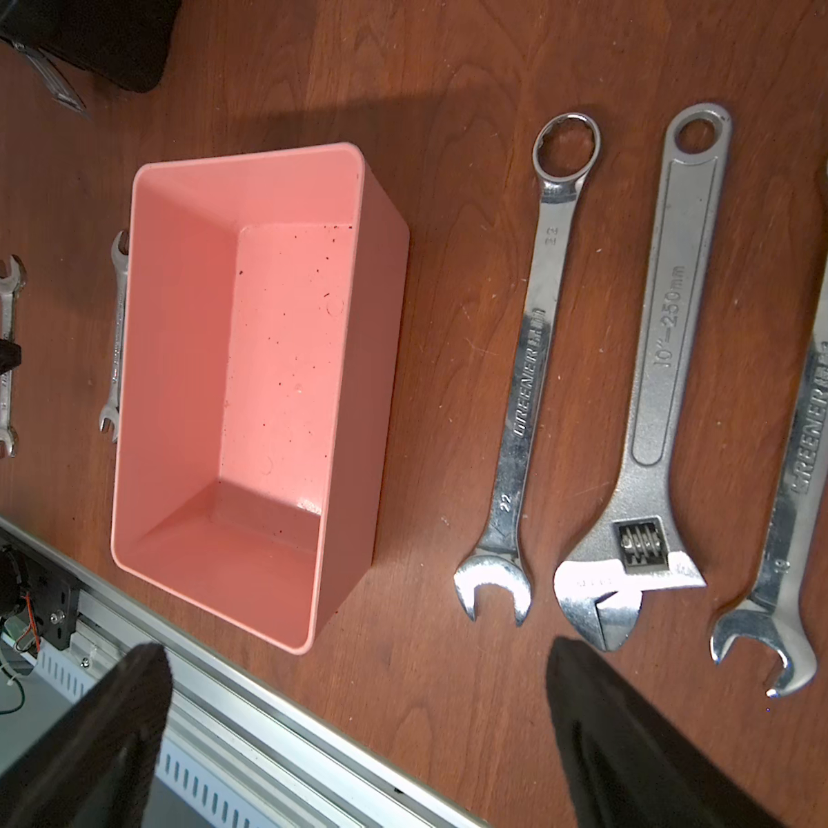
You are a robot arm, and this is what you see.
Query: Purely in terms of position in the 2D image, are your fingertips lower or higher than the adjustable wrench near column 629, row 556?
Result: lower
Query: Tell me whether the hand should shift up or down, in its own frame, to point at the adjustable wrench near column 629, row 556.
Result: down
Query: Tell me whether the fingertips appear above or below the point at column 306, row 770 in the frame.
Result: above
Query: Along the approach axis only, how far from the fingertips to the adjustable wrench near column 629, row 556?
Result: 114 millimetres
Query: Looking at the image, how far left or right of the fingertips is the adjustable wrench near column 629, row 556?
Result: 128 millimetres right
